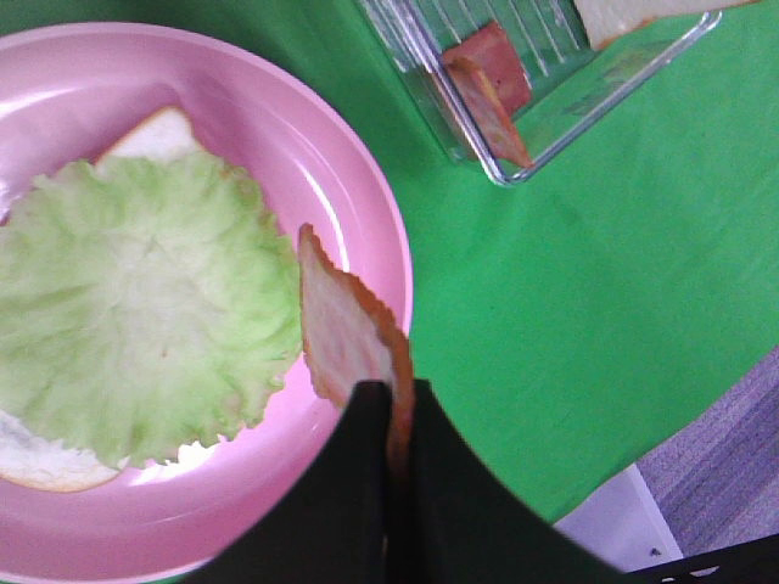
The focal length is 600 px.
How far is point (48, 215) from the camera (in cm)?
20.5
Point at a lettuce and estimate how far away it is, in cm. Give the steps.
Location: (150, 304)
Endpoints: (150, 162), (150, 458)
Size in the image = 458 − 162 = 296 px
True size ≈ 11.1 cm
Distance from the camera = focal length × true size ÷ size in the image = 600 × 11.1 ÷ 296 = 22.5 cm
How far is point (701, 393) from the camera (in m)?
0.38
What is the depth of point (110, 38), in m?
0.20
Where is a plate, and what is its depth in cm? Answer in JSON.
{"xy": [79, 84], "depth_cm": 21.2}
